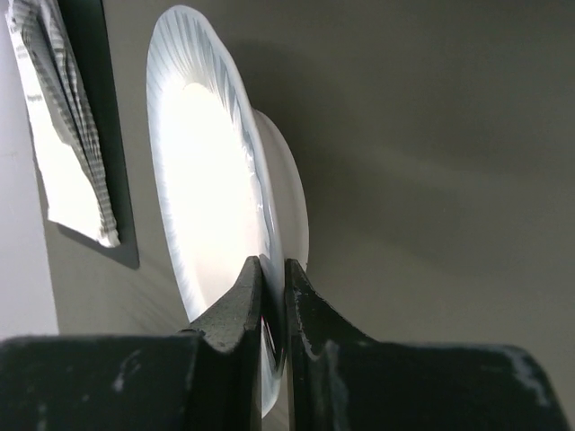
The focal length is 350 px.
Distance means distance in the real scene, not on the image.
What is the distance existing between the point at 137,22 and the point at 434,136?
252 mm

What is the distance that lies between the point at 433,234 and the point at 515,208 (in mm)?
37

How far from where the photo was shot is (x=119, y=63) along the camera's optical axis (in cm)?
30.7

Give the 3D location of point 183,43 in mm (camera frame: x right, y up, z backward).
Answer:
(-53, 89, -178)

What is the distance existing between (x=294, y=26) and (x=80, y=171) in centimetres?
30.3

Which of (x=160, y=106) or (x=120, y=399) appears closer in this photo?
(x=120, y=399)

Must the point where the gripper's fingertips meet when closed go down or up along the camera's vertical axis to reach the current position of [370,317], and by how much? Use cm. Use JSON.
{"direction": "down", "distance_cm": 3.8}

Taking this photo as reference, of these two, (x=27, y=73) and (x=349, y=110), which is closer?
(x=349, y=110)

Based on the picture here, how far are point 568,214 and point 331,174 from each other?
0.359ft

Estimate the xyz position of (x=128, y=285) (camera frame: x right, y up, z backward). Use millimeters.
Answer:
(-182, -77, -403)

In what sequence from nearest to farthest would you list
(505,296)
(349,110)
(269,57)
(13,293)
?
(505,296)
(349,110)
(269,57)
(13,293)

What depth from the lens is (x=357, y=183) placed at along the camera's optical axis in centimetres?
19.3

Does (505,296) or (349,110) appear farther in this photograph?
(349,110)

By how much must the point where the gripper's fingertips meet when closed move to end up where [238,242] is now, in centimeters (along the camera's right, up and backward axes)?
(-2.4, 0.6, -5.2)

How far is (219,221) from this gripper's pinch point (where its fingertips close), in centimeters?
7.5

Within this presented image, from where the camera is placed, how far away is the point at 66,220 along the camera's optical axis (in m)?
0.455

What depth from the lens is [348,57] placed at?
0.180 m

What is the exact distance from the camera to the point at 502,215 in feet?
0.501

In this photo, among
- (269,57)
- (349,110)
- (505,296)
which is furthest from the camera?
(269,57)

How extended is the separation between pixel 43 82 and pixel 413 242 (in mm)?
359

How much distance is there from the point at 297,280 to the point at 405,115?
10.3 cm

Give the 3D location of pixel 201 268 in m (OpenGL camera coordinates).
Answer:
(-0.057, -0.033, -0.233)

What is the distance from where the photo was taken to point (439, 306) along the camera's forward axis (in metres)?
0.179

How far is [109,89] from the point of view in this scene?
1.079 ft

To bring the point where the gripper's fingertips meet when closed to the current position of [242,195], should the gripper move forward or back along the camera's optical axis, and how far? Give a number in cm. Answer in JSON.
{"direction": "forward", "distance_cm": 4.0}

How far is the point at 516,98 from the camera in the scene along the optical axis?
0.462 feet

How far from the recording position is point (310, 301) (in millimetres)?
97
